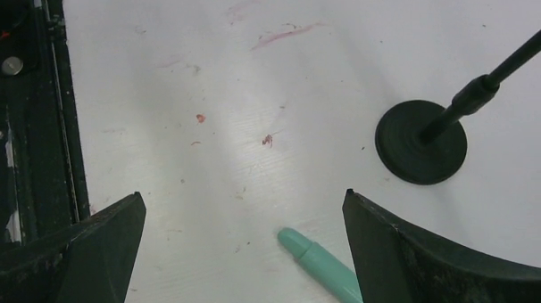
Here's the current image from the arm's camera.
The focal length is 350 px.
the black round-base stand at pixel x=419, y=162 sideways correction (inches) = 7.9 right
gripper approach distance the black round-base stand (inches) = 7.1
